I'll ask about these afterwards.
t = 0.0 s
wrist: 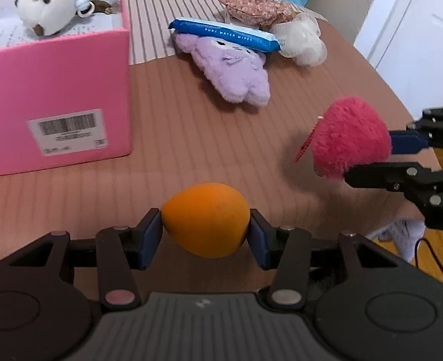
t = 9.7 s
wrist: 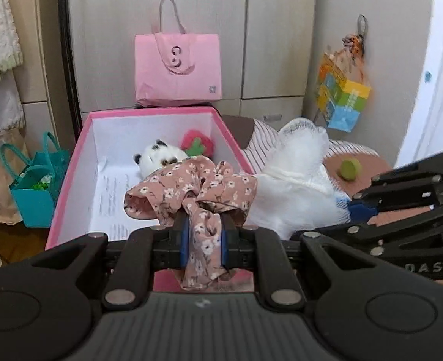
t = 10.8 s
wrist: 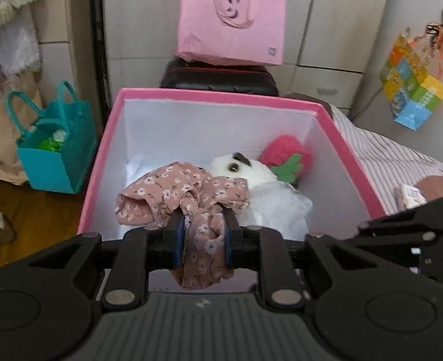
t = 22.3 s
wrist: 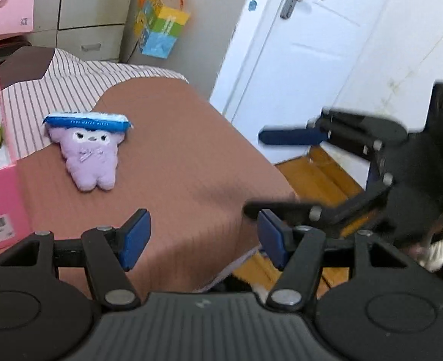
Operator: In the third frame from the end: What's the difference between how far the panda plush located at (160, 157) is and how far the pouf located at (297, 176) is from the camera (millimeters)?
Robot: 213 millimetres.
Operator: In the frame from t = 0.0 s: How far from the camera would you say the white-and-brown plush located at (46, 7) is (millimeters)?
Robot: 221 millimetres.
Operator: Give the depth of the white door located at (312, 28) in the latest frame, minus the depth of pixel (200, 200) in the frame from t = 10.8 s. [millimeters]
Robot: 785 millimetres.
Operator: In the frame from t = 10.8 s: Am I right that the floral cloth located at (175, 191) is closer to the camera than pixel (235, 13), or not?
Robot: Yes.
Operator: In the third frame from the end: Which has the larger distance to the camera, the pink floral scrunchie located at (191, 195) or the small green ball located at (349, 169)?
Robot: The small green ball.
